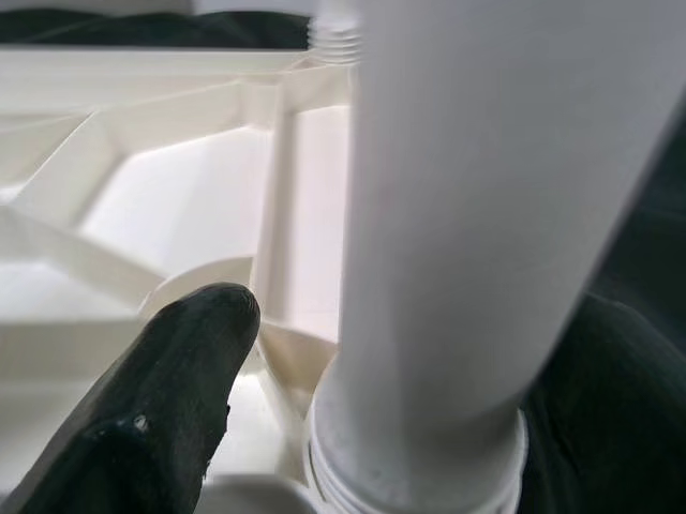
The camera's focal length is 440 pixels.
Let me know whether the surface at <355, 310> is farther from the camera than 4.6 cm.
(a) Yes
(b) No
a
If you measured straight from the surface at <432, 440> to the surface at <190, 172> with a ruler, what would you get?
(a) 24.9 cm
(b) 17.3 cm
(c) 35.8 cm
a
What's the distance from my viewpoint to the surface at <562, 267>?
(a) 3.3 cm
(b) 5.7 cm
b
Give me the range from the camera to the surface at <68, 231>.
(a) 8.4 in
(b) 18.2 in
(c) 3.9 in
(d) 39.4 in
a
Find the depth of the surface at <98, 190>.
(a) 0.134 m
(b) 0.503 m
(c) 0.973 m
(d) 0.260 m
d
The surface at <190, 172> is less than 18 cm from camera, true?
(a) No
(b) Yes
a
